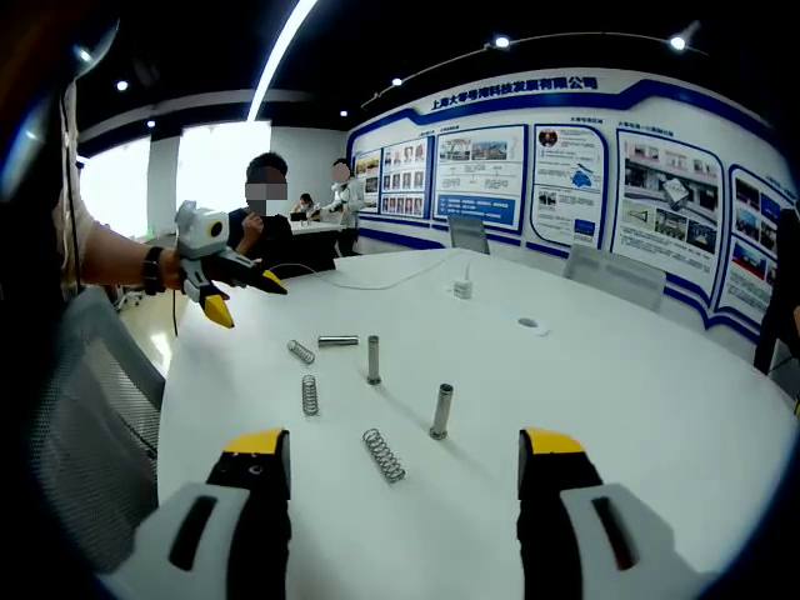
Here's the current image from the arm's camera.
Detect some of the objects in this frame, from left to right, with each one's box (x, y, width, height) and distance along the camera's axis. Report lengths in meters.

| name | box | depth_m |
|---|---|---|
| metal spring | [288, 340, 27, 24] | 0.333 |
| metal spring | [301, 375, 18, 41] | 0.260 |
| metal pin | [318, 335, 41, 13] | 0.364 |
| blue white poster | [354, 150, 27, 62] | 3.878 |
| metal spring | [362, 429, 44, 55] | 0.194 |
| metal pin | [368, 335, 13, 50] | 0.293 |
| blue white poster | [380, 138, 49, 81] | 3.205 |
| metal pin | [430, 384, 24, 56] | 0.218 |
| blue white poster | [434, 125, 92, 105] | 2.306 |
| gray mesh chair | [448, 216, 42, 39] | 2.076 |
| white power socket | [452, 280, 22, 20] | 0.565 |
| blue white poster | [531, 125, 75, 123] | 1.699 |

